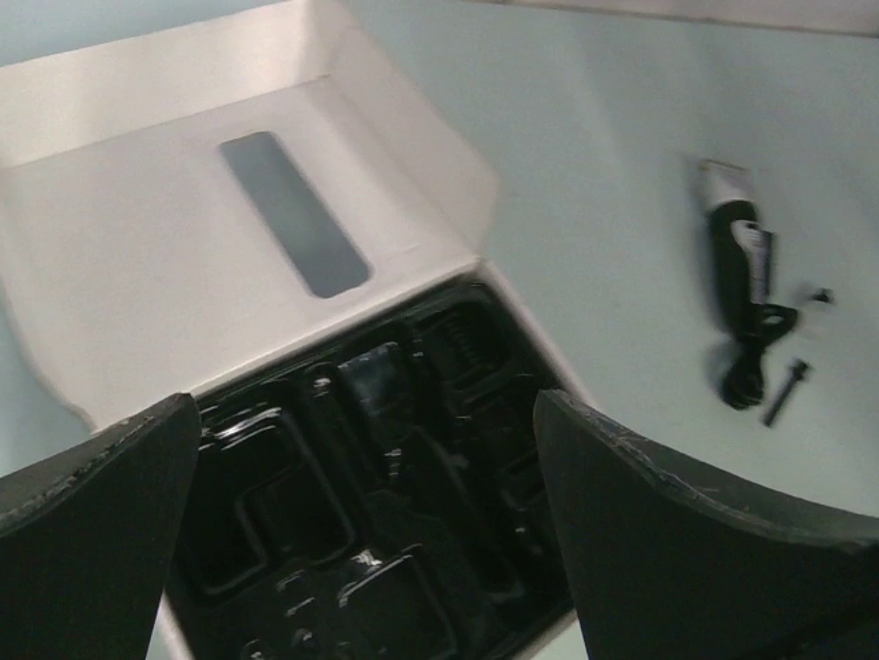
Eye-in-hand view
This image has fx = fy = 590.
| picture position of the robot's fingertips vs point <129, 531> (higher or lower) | higher |
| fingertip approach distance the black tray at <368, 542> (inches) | 1.4 |
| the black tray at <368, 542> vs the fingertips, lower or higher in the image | lower |
